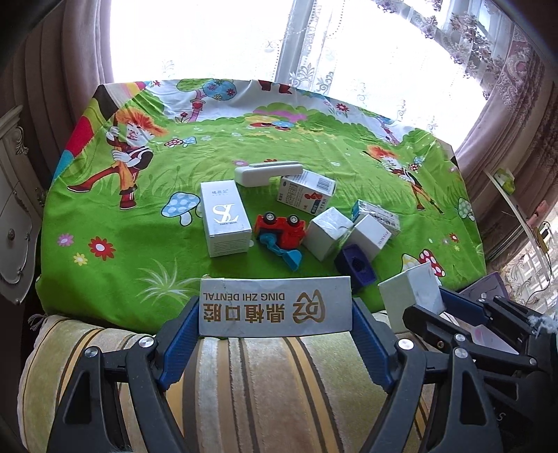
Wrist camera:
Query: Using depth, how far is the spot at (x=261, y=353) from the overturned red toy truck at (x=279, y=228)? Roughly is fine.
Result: 13 centimetres.
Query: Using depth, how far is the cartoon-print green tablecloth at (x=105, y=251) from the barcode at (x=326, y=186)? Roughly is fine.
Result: 28 centimetres.
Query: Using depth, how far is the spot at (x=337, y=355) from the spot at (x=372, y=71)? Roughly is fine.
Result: 84 centimetres.
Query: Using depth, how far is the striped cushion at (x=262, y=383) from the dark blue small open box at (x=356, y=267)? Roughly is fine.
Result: 16 centimetres.
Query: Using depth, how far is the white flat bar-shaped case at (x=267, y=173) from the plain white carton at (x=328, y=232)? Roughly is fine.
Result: 11 centimetres.
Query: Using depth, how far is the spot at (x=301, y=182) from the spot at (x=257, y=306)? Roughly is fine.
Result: 20 centimetres.
